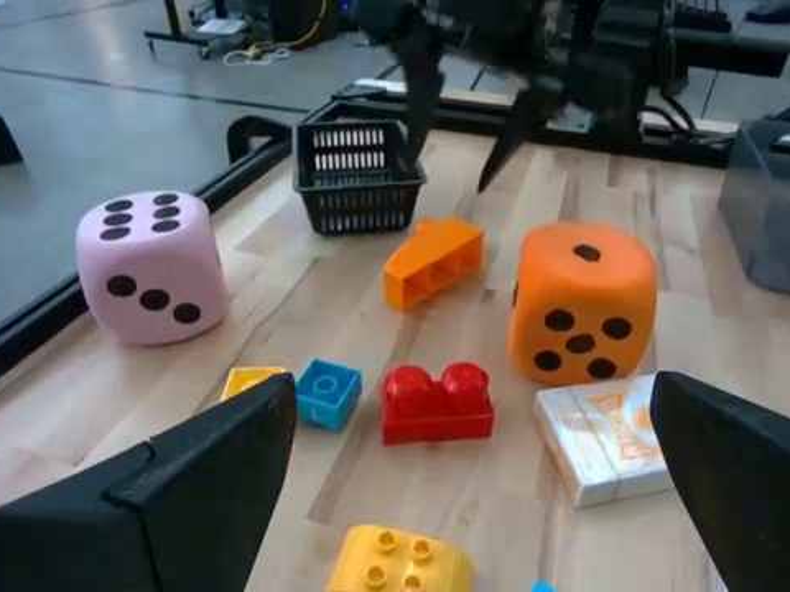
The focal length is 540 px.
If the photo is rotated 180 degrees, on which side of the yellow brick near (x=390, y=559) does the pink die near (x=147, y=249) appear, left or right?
right

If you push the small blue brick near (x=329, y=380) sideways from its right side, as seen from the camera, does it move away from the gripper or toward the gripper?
away from the gripper

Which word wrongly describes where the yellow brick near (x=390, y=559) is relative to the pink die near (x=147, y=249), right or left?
left

